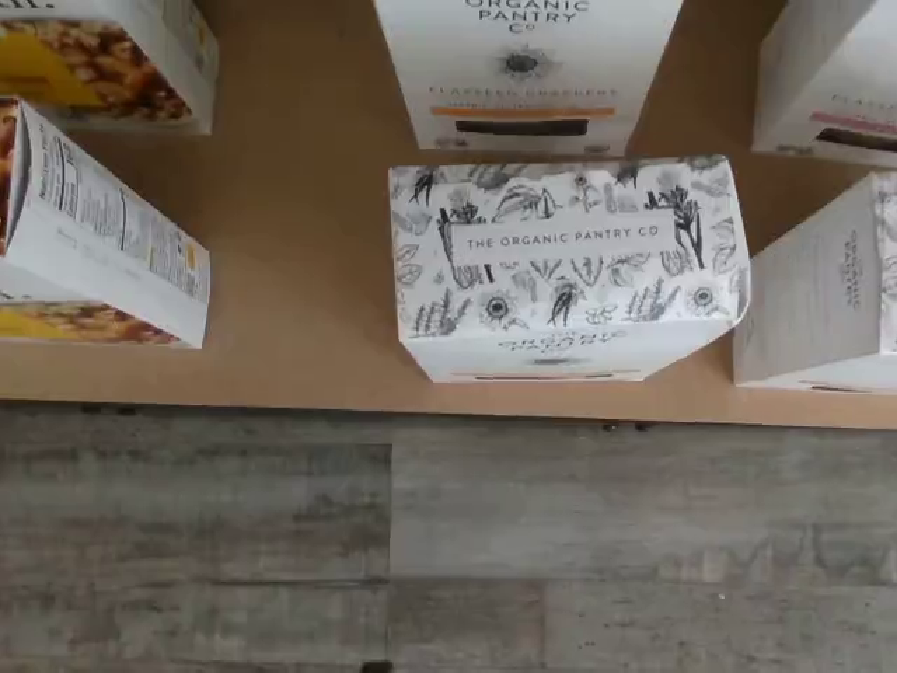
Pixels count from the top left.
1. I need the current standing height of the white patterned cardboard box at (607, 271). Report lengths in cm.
Its top is 19.5 centimeters up.
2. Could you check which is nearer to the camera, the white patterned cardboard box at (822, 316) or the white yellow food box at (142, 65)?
The white patterned cardboard box, by the look of it.
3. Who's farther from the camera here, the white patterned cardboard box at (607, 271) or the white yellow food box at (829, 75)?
My answer is the white yellow food box.
